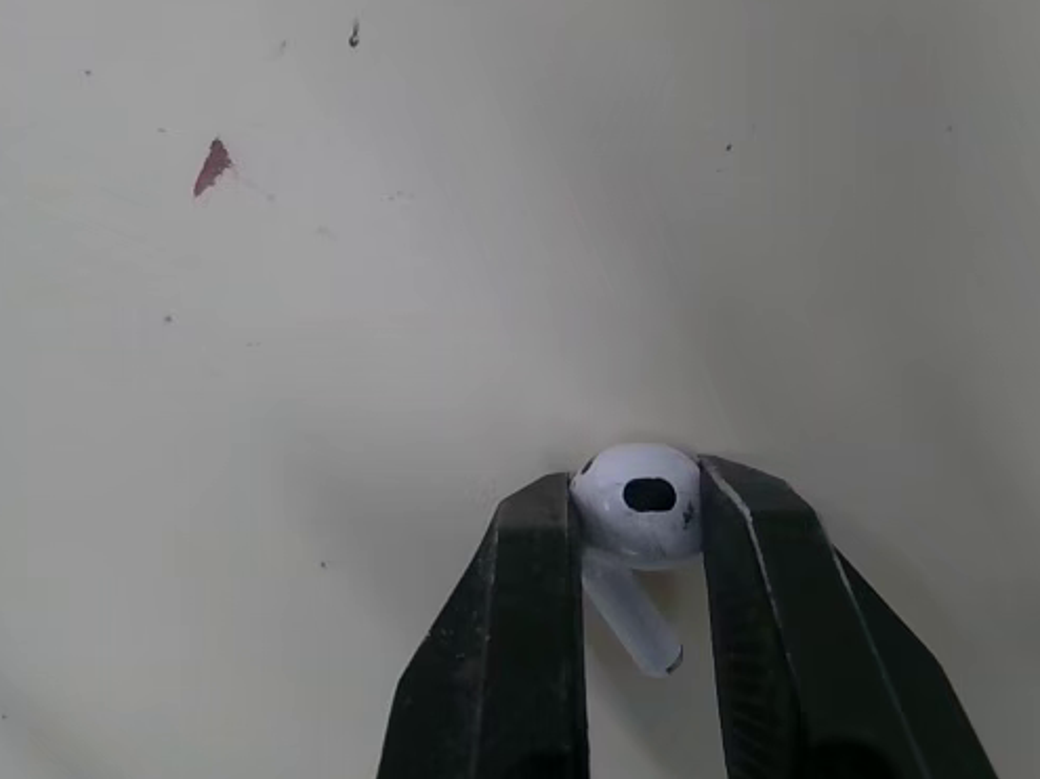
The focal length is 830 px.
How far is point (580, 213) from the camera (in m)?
0.10
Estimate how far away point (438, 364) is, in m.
0.10
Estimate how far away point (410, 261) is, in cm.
10.1
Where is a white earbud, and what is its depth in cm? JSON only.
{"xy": [637, 494], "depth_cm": 9.5}
